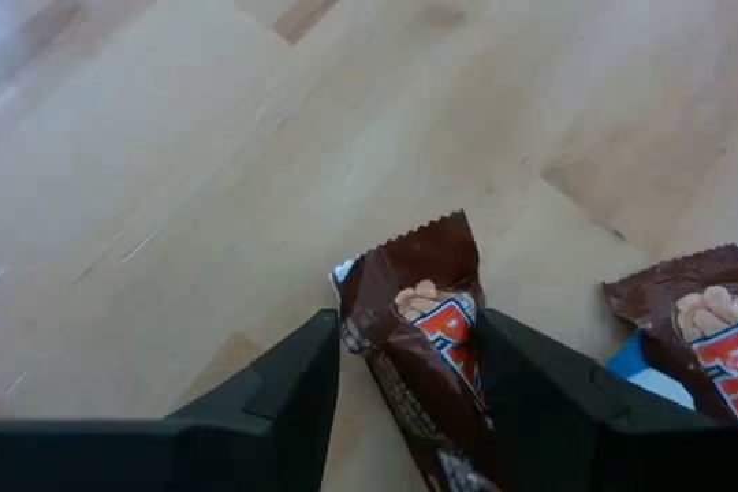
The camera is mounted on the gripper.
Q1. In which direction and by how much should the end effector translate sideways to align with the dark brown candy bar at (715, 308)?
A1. Right 8.0 cm

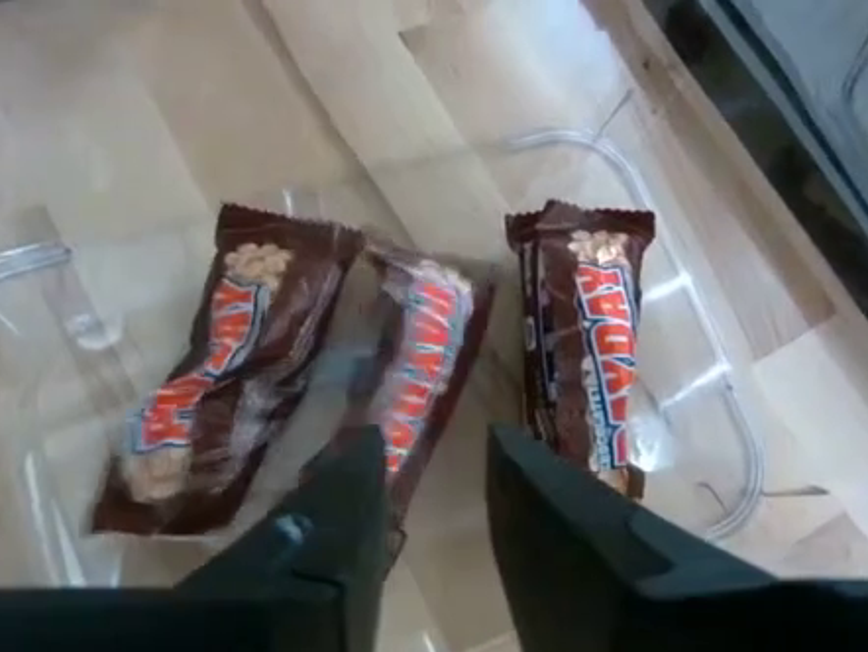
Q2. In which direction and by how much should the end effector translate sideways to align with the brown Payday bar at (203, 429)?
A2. Left 5.6 cm

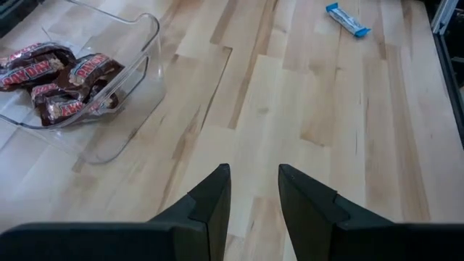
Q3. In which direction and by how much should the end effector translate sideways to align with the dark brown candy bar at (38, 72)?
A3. Left 27.1 cm

